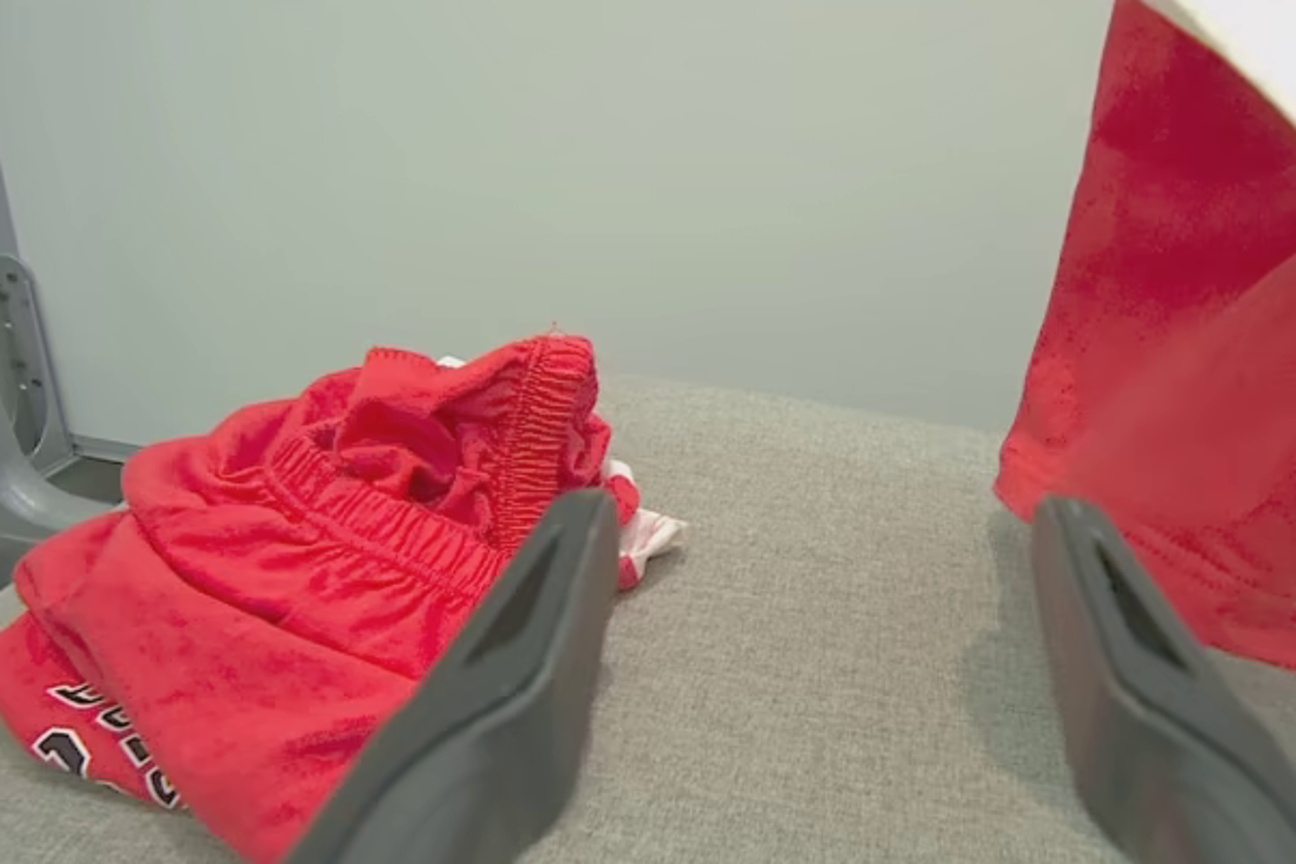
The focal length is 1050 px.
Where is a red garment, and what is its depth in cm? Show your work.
Position in the image: (250, 607)
Edge pixels: (92, 778), (446, 365)
Size in the image = sqrt((446 - 92)^2 + (778 - 365)^2) = 544 px
Physical size ≈ 13.2 cm
Depth = focal length * physical size / size in the image = 1050 * 13.2 / 544 = 25.5 cm
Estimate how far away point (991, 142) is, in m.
0.700
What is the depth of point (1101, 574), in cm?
9.4
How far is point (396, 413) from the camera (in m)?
0.284
